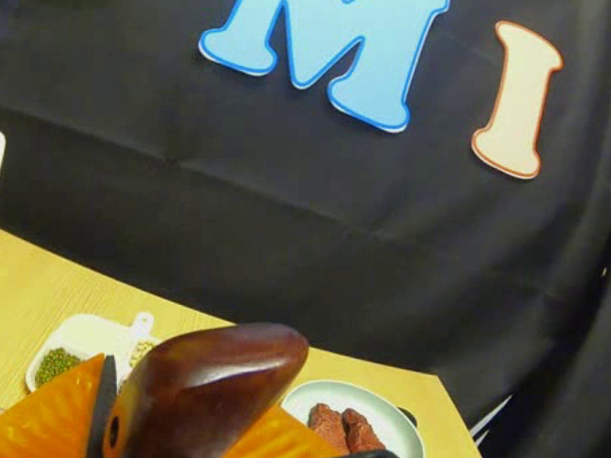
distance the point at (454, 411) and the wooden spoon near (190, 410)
approximately 25 in

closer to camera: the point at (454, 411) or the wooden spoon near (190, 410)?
the wooden spoon near (190, 410)

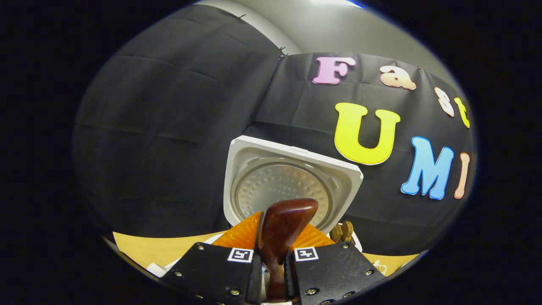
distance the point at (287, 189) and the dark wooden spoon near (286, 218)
approximately 6 in

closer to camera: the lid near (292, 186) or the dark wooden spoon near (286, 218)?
the dark wooden spoon

